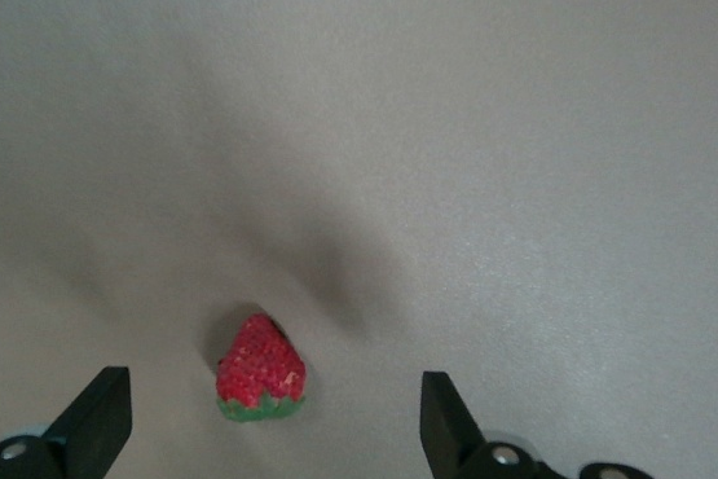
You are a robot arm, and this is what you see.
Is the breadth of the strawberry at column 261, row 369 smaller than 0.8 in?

no

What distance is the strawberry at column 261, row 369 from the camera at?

172 mm

